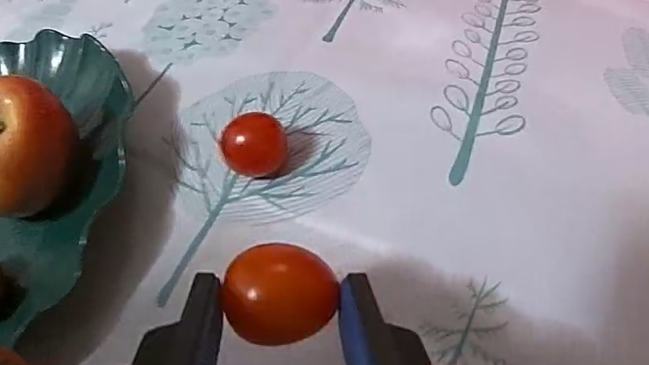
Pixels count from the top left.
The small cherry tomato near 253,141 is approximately 1 inch in width.
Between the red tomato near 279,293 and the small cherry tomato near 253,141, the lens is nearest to the red tomato.
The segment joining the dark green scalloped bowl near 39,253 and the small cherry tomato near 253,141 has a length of 4 inches.
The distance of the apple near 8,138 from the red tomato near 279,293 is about 6 inches.
